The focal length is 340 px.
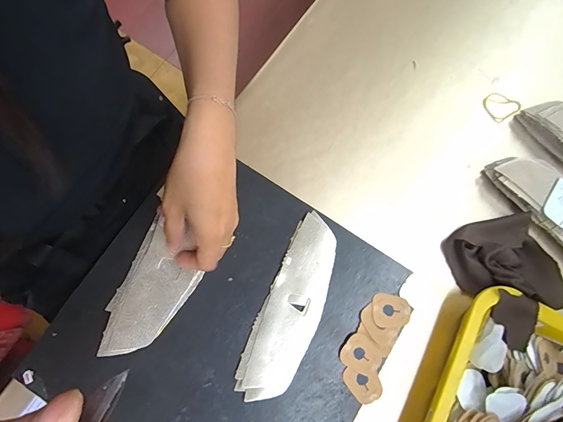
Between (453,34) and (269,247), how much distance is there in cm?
38.8

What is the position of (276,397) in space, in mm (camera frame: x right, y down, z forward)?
(-5, 181, 329)

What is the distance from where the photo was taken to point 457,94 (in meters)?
0.451

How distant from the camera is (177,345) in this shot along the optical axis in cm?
33.1

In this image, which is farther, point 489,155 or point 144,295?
point 489,155

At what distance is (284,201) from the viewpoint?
377 millimetres

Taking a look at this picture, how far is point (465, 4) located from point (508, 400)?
48.9 cm

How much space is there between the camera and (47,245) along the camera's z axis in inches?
13.06

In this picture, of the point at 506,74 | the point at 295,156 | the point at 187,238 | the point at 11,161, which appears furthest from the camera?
the point at 506,74

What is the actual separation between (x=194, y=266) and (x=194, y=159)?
0.344 feet

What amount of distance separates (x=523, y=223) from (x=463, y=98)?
0.567ft

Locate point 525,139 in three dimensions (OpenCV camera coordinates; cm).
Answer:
(31.1, -9.1, 44.9)

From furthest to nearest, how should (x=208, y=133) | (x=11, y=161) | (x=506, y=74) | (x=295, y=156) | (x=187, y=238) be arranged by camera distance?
(x=506, y=74), (x=295, y=156), (x=187, y=238), (x=208, y=133), (x=11, y=161)

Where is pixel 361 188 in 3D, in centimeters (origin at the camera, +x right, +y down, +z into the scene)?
(9.6, -2.7, 41.3)

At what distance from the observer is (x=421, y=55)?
460 mm

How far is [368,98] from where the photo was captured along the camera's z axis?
0.442 metres

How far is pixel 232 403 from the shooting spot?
32.7cm

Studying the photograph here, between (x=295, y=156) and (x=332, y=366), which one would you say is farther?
(x=295, y=156)

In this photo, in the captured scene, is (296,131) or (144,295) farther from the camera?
(296,131)

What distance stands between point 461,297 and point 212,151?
0.320 meters

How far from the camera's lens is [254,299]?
1.149ft

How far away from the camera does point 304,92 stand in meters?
0.429

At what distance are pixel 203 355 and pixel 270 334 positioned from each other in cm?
6.9
